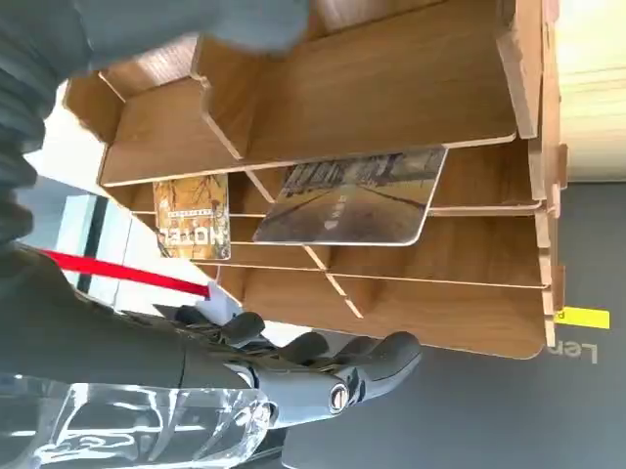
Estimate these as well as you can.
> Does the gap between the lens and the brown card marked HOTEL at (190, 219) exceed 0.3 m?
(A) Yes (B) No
(B) No
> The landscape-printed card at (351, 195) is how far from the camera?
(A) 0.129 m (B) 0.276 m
(A) 0.129 m
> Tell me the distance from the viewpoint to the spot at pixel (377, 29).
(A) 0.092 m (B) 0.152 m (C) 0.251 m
(B) 0.152 m
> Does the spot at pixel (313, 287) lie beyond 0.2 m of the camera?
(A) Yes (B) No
(A) Yes
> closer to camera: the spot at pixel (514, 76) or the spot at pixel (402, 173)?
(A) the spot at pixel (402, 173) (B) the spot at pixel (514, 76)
(B) the spot at pixel (514, 76)
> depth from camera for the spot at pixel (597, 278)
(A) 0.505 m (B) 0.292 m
(B) 0.292 m
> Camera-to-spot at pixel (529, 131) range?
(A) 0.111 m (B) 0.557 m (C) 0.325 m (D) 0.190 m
(A) 0.111 m
